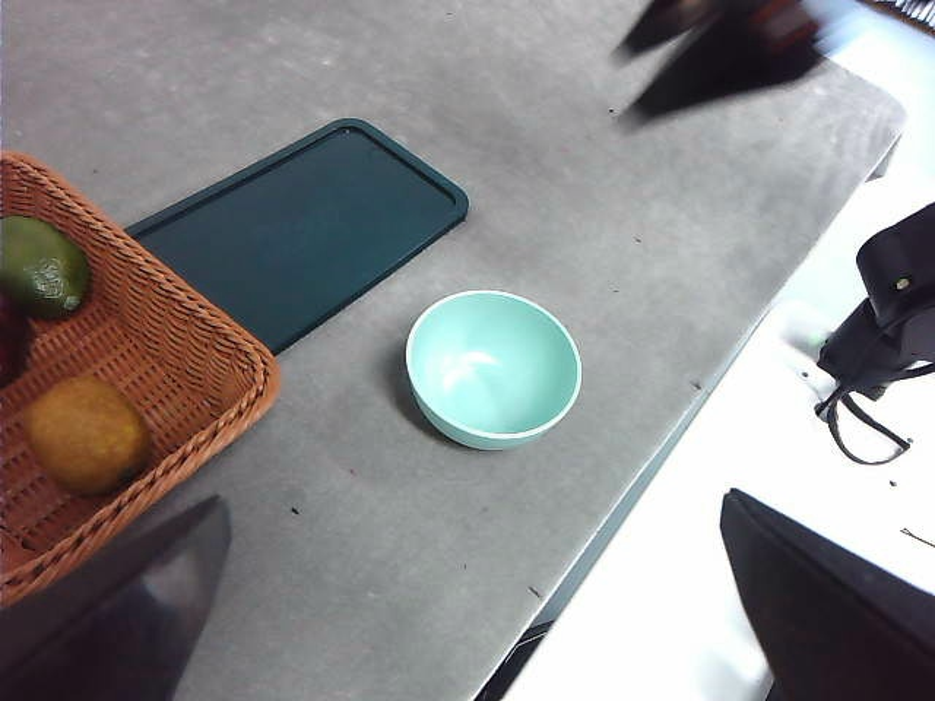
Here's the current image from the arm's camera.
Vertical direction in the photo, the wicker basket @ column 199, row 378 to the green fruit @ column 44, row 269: up.
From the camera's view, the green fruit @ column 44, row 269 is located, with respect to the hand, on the left.
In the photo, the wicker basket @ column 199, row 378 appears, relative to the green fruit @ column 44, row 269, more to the right.
